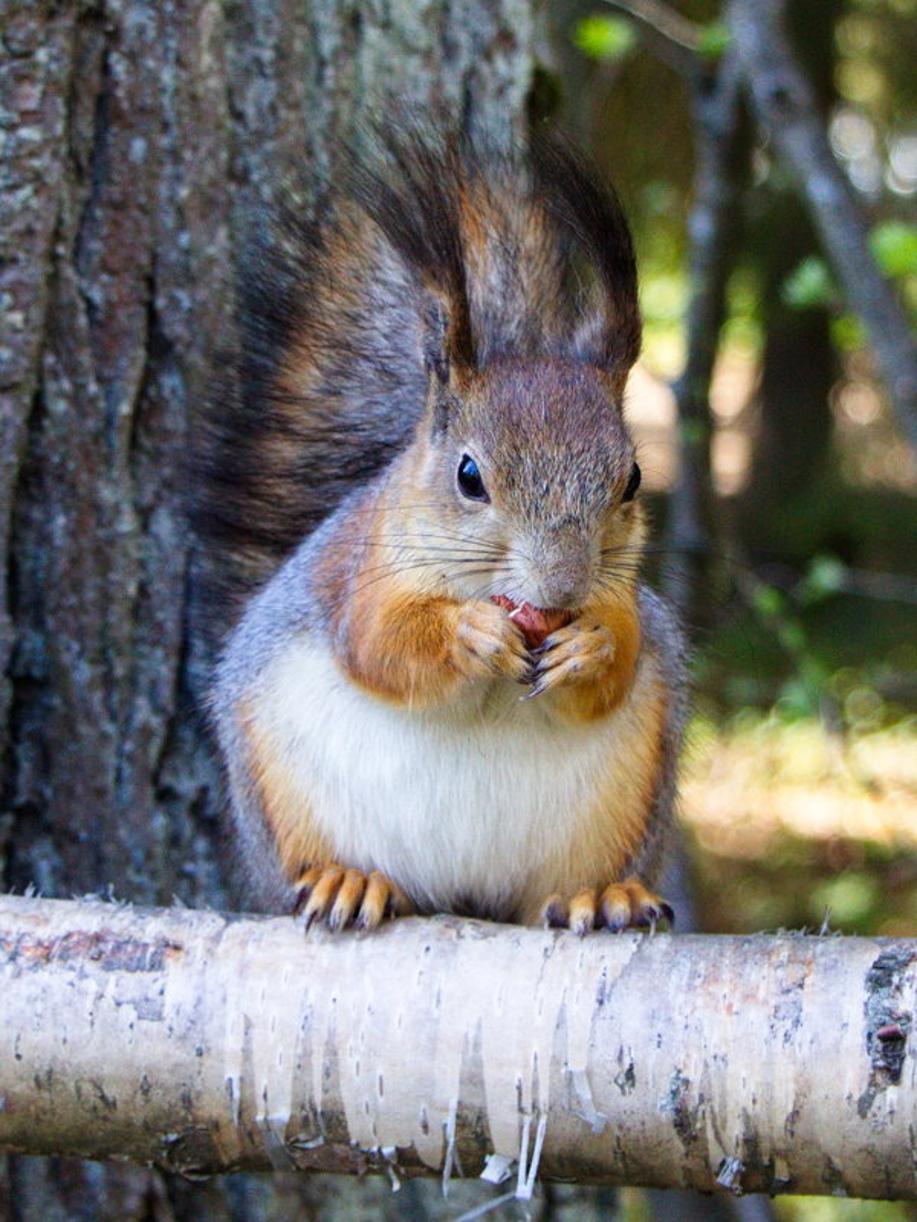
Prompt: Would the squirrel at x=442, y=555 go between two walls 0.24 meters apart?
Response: Yes

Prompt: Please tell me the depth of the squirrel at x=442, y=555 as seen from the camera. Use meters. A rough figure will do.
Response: Estimated at 0.51 meters.

